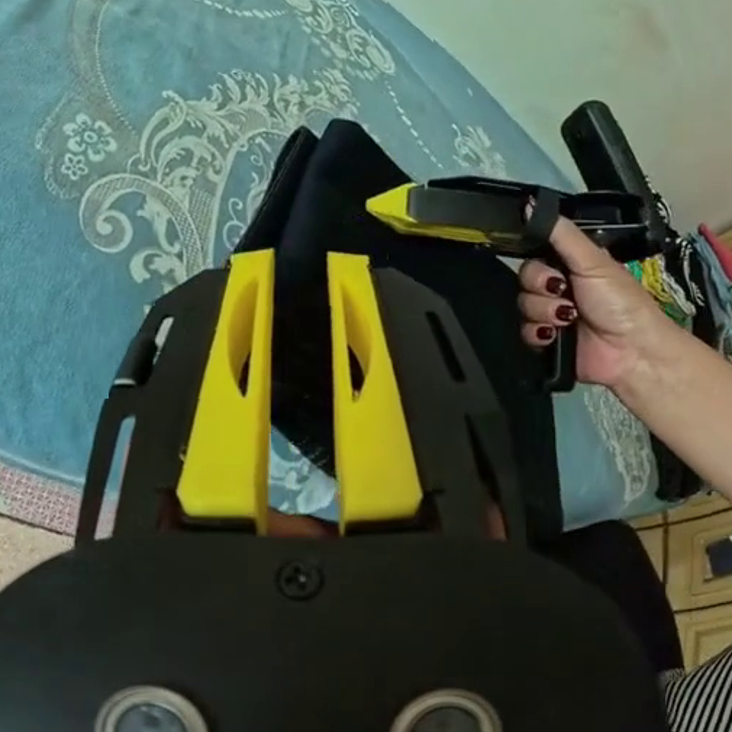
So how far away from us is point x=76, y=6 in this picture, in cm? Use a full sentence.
Point x=76, y=6 is at a depth of 26.2 cm.
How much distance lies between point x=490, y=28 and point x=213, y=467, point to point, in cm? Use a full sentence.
The segment joining point x=490, y=28 and point x=213, y=467 has a length of 159.8 cm.
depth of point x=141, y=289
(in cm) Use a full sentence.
Point x=141, y=289 is at a depth of 28.5 cm.
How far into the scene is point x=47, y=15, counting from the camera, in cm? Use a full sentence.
Point x=47, y=15 sits 23.7 cm from the camera.
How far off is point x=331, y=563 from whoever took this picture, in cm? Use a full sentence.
Looking through the camera, point x=331, y=563 is about 5.7 cm away.
